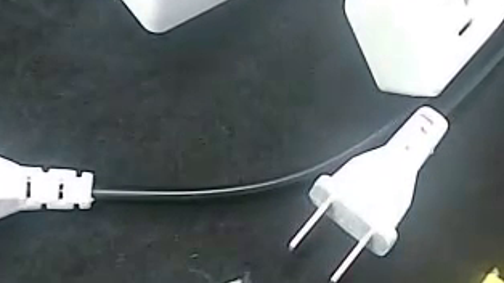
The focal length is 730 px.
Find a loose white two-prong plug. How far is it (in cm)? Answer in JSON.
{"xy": [373, 198], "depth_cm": 17.4}
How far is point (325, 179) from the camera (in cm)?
17.5
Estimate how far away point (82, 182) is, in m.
0.172
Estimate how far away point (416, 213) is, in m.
0.189
